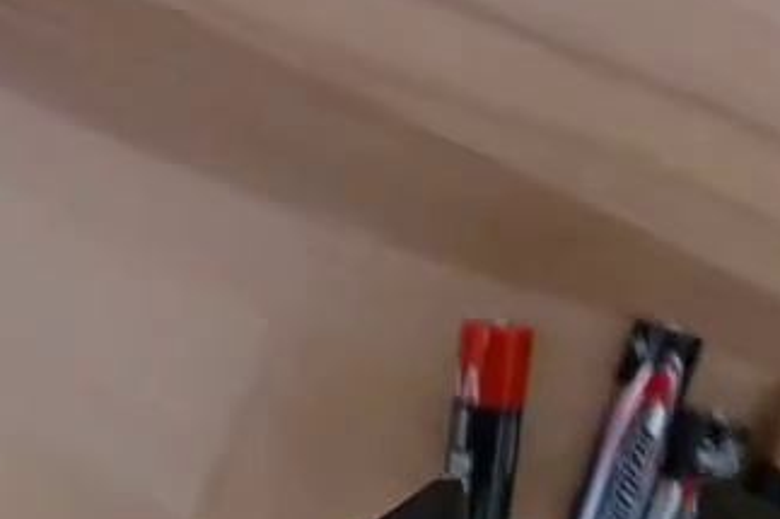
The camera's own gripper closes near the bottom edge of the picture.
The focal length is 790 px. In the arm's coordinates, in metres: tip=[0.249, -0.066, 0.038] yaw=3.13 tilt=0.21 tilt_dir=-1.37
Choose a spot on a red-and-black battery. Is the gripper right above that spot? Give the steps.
Red-and-black battery: pixel (486, 435)
Going straight down, the gripper lands at: (568, 428)
Gap right in the picture ≈ -0.015 m
Gap up in the picture ≈ 0.001 m
Picture right, in the arm's axes = (cos(yaw), sin(yaw)) = (cos(3.13), sin(3.13)) = (-1.000, 0.012)
Picture up, in the arm's axes = (-sin(yaw), cos(yaw)) = (-0.012, -1.000)
Move = gap right * picture right + gap up * picture up = -0.015 * (-1.000, 0.012) + 0.001 * (-0.012, -1.000) = (0.015, -0.001) m
Goal = tip + move = (0.249, -0.066) + (0.015, -0.001) = (0.264, -0.067) m
Length of the move = sqrt(0.015^2 + (-0.001)^2) = 0.015 m
Lined up (within 0.02 m)? 0.015 < 0.02, so yes
